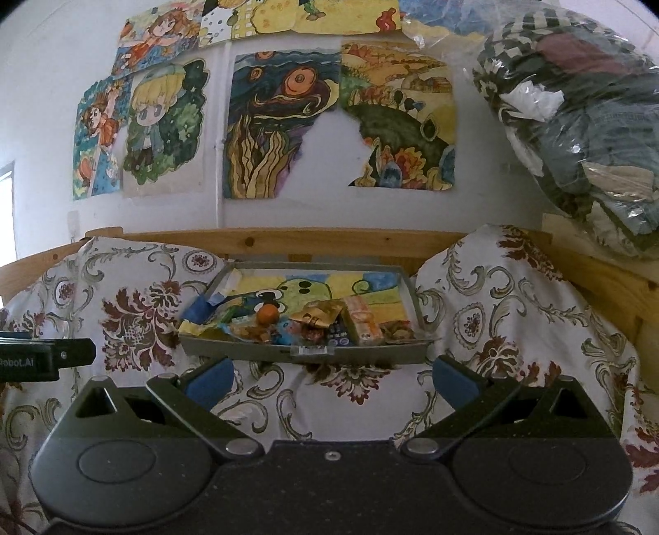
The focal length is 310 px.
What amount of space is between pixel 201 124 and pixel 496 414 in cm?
78.4

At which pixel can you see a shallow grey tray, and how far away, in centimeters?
(255,350), 40.1 centimeters

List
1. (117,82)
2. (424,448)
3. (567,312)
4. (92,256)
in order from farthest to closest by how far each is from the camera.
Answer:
(117,82), (92,256), (567,312), (424,448)

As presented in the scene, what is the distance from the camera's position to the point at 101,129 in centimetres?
62.3

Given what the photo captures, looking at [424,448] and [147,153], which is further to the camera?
[147,153]

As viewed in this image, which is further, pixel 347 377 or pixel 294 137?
pixel 294 137

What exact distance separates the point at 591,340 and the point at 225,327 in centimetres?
50.1

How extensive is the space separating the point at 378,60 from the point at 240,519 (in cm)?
77.6

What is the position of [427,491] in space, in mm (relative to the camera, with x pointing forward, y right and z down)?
(42, 16, 36)

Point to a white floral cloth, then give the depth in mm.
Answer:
(136, 305), 445 mm

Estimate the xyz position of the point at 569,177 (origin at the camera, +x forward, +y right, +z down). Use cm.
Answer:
(35.0, 36.5, -16.6)

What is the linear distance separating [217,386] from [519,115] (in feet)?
1.866

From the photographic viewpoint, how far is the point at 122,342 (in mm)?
392

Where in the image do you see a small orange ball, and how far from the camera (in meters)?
(268,314), 0.464 meters

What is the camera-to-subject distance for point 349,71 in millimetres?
579

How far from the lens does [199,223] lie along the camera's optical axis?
0.688 m

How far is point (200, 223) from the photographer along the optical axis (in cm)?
68.8

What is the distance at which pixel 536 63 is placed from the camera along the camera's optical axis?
11.58 inches

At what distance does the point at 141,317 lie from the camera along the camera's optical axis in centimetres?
43.6

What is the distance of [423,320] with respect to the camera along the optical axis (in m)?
0.441
